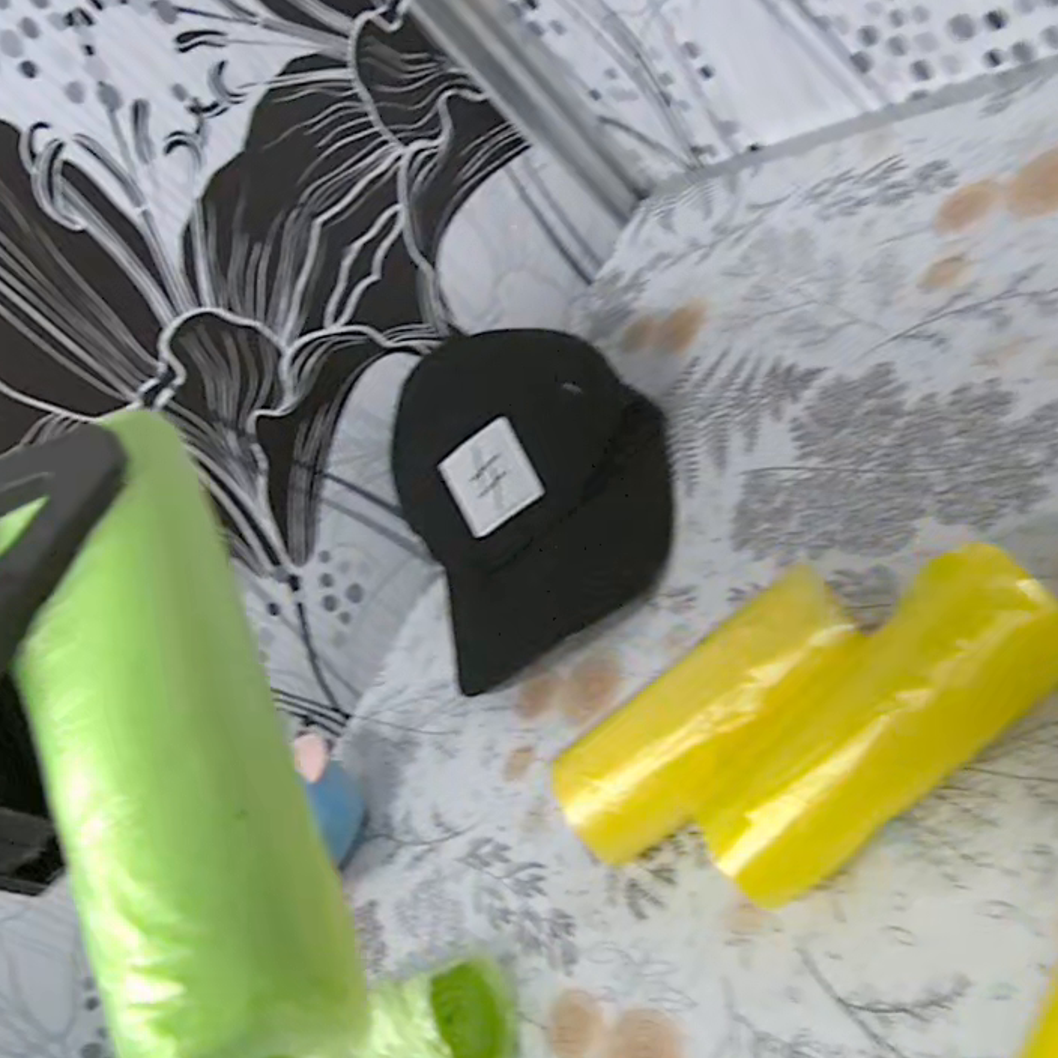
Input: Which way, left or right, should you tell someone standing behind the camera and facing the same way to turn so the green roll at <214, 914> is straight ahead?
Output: left
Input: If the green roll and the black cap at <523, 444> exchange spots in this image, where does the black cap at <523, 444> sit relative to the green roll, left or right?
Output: left
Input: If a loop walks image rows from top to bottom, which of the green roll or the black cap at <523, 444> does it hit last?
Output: the green roll
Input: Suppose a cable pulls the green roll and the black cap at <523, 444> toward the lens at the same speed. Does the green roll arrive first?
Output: yes
